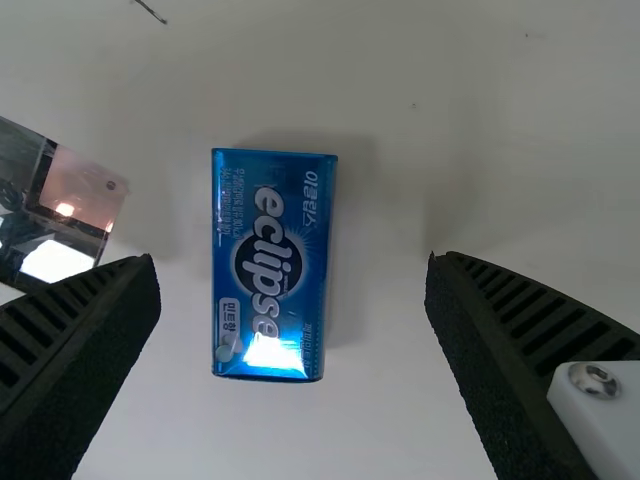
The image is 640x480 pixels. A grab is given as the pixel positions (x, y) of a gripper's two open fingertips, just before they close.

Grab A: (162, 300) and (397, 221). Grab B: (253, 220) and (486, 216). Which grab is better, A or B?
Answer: A

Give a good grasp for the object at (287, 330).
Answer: [[192, 254], [360, 262]]

